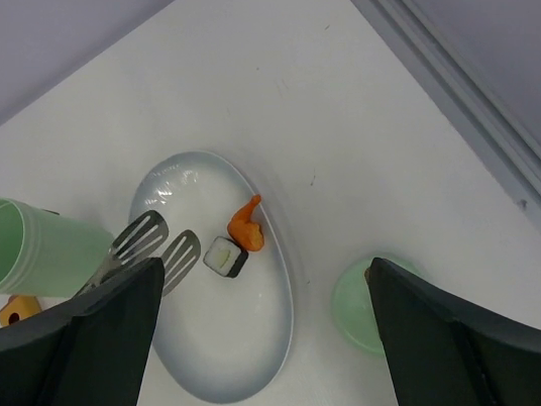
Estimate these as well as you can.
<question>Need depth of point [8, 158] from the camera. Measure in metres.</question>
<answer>0.671 metres.</answer>
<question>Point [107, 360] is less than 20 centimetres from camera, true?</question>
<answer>Yes.</answer>
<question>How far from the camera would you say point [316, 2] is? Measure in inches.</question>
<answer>22.5 inches.</answer>
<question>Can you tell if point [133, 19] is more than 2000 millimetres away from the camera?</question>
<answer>No.</answer>
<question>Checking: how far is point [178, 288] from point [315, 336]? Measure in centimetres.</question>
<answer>18.5 centimetres.</answer>
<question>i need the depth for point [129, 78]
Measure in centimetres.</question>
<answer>63.7 centimetres.</answer>
